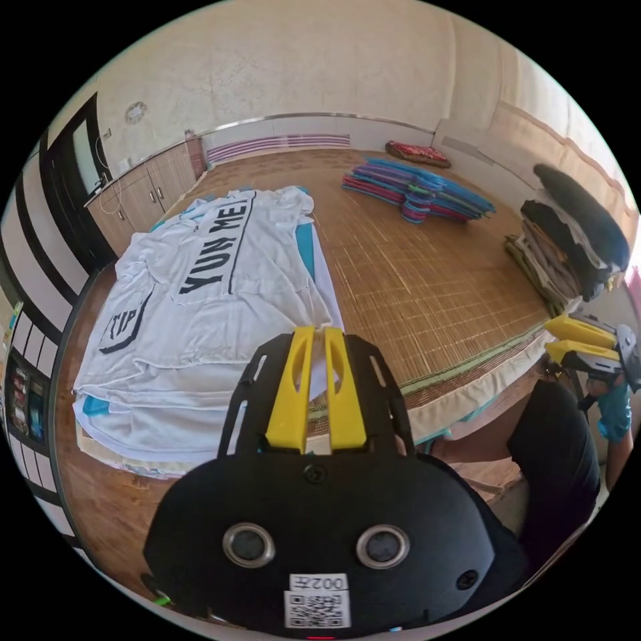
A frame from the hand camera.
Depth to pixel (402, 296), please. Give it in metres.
0.272 metres

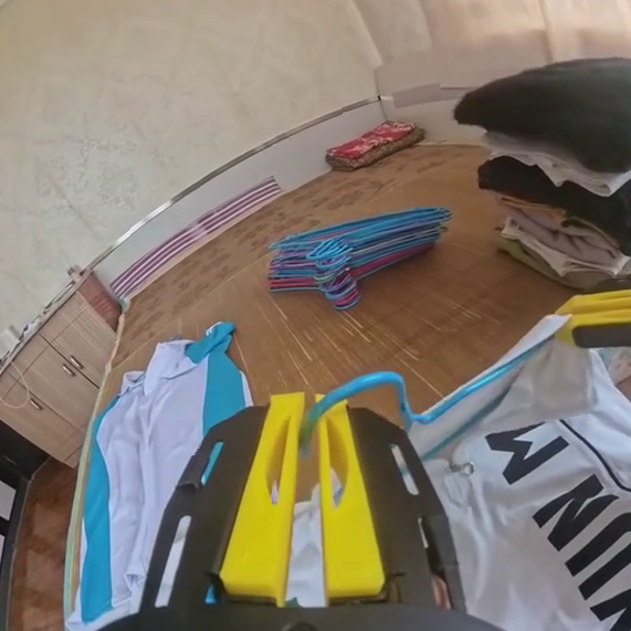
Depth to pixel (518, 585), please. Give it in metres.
0.174 metres

